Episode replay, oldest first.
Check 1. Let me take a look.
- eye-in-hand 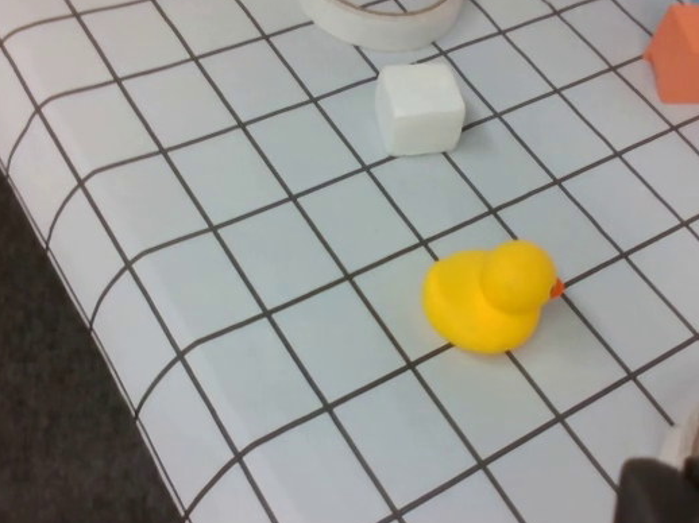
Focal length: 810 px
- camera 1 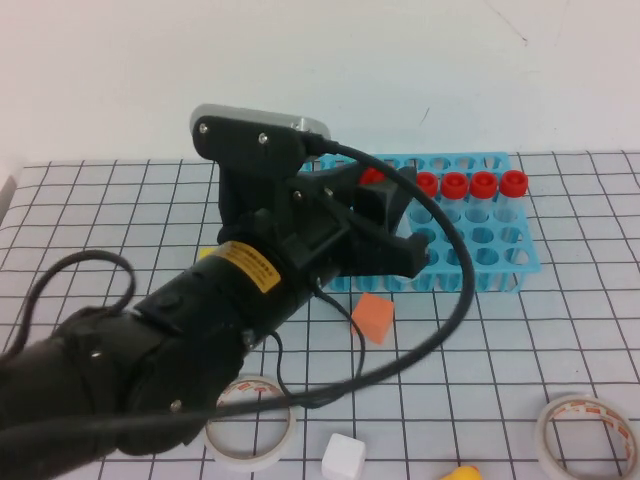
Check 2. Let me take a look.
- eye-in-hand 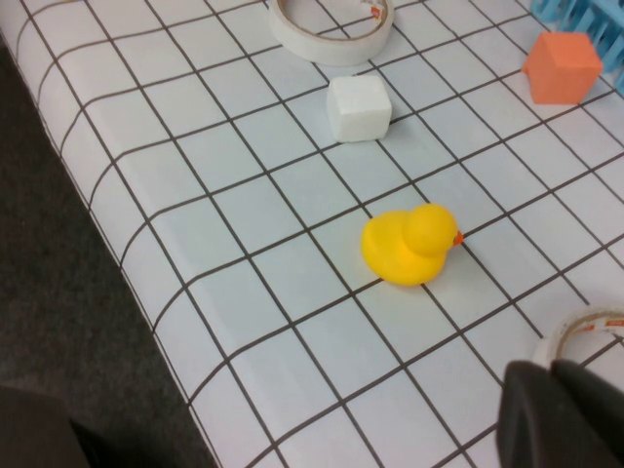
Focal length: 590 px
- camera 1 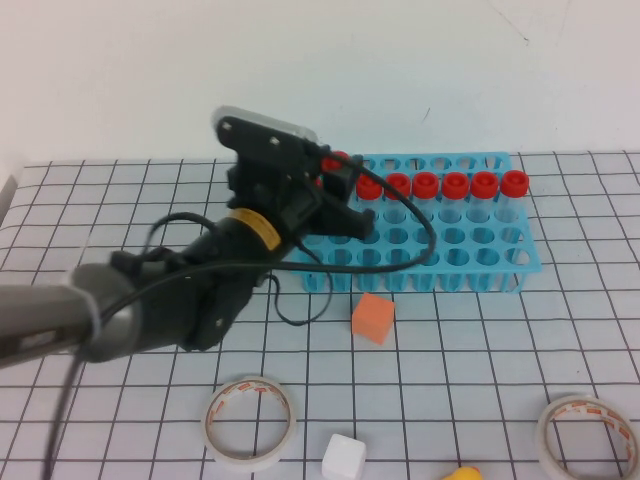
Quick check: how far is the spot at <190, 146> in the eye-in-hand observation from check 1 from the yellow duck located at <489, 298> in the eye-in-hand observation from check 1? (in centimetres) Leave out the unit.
16

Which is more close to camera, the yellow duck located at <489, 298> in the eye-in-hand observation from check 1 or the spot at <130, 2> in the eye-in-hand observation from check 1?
yellow duck located at <489, 298> in the eye-in-hand observation from check 1

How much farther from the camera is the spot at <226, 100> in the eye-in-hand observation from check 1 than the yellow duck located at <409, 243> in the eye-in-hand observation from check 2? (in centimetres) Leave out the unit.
8

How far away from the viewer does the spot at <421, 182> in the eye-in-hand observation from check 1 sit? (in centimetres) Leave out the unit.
40

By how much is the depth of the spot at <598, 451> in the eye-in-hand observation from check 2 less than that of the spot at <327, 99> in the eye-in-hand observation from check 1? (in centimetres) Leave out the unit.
34

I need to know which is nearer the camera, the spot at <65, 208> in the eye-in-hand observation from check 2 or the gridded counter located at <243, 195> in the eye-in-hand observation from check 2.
gridded counter located at <243, 195> in the eye-in-hand observation from check 2

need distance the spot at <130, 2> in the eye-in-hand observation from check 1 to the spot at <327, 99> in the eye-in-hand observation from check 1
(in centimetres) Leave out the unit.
12

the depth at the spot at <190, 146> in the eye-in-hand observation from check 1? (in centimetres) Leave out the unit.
39

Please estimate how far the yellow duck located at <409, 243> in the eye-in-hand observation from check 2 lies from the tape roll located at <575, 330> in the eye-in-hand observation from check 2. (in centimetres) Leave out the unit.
10

